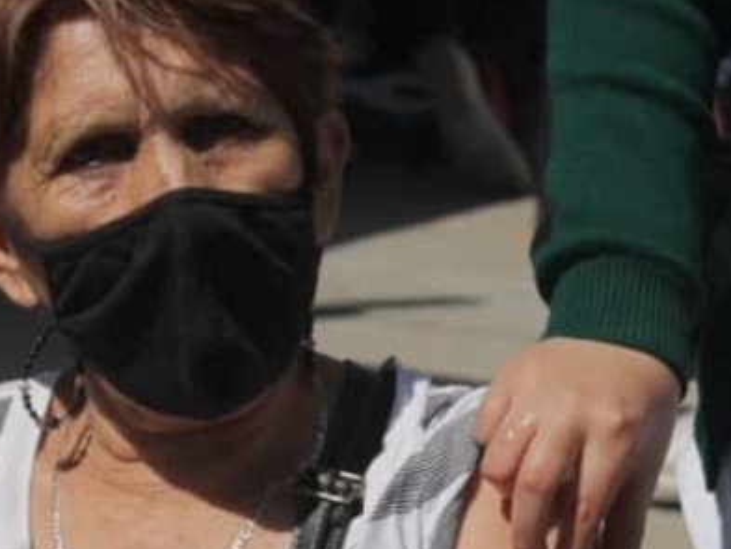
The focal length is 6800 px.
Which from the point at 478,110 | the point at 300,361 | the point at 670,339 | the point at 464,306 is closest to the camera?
the point at 670,339

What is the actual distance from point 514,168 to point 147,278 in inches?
490

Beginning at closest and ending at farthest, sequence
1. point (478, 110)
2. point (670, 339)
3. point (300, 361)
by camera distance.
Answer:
point (670, 339), point (300, 361), point (478, 110)

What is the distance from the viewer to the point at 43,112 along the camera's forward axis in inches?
184

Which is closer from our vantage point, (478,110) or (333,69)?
(333,69)

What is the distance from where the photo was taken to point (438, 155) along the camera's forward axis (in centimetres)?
1785

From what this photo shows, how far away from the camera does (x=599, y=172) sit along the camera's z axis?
14.0 feet

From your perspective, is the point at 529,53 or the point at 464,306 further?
the point at 529,53

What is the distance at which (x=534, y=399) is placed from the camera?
3970 millimetres

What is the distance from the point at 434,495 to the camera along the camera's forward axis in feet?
15.3

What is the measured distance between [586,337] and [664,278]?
10 cm

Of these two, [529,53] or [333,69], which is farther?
[529,53]

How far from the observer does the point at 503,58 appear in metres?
17.9

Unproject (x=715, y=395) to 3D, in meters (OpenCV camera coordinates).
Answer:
(0.25, 0.09, 4.78)

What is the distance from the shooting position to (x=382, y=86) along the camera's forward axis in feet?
61.9

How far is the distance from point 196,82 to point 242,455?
0.28 m

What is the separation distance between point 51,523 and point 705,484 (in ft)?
1.55

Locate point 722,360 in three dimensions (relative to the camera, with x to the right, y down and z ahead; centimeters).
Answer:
(25, 6, 473)

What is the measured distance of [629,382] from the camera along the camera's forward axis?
157 inches

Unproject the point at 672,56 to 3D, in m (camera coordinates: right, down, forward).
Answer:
(0.20, -0.14, 4.38)

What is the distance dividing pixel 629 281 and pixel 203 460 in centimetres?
70

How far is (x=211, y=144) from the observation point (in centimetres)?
467

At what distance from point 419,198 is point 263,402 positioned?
1220 cm
